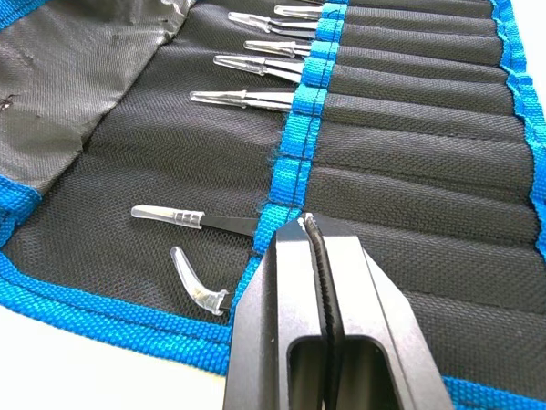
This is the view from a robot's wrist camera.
the straight tweezer at x=166, y=215 camera distance: 4.7 inches
depth reading for point x=541, y=300: 4.0 inches
point x=113, y=219 distance from viewpoint: 4.8 inches
point x=515, y=192 z-depth: 4.8 inches
farthest of point x=38, y=307 and point x=505, y=118: point x=505, y=118
point x=412, y=109 depth value: 5.9 inches
depth reading for point x=538, y=323: 3.8 inches
